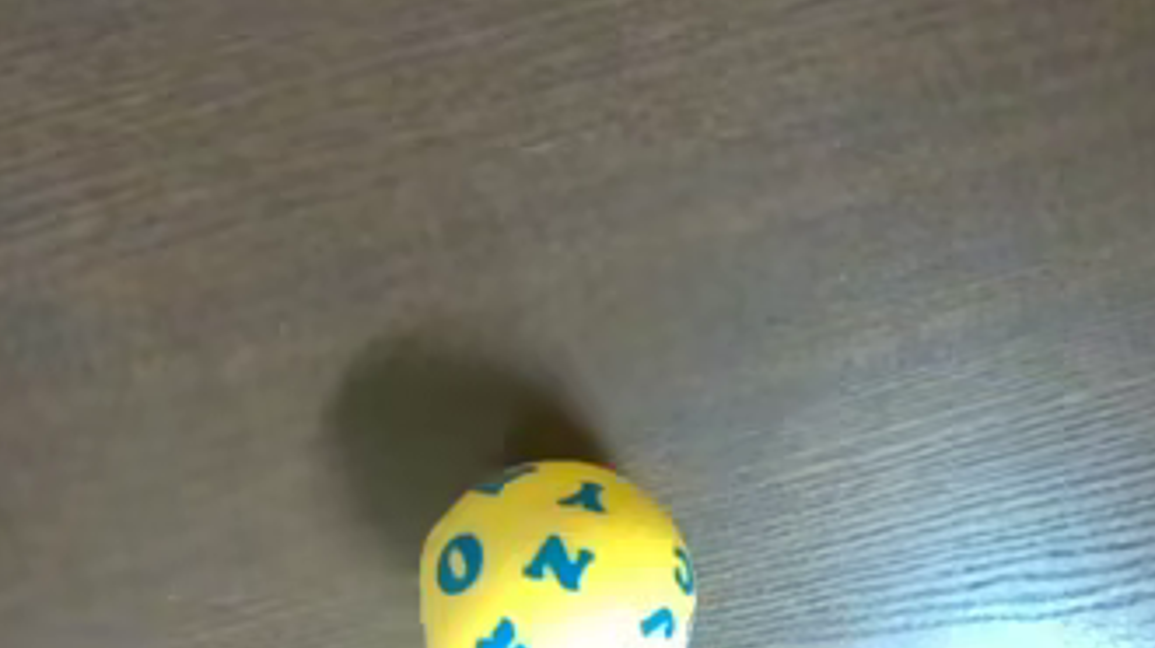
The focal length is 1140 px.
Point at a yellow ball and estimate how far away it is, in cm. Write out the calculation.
Position in the image: (558, 569)
Edges: (421, 602), (691, 602)
Apparent size = 691 - 421 = 270 px
Real size ≈ 6.1 cm
Distance from the camera = focal length · real size / apparent size = 1140 · 6.1 / 270 = 25.8 cm
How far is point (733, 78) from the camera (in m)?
0.297
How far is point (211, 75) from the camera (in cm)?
28.7
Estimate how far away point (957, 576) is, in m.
0.318
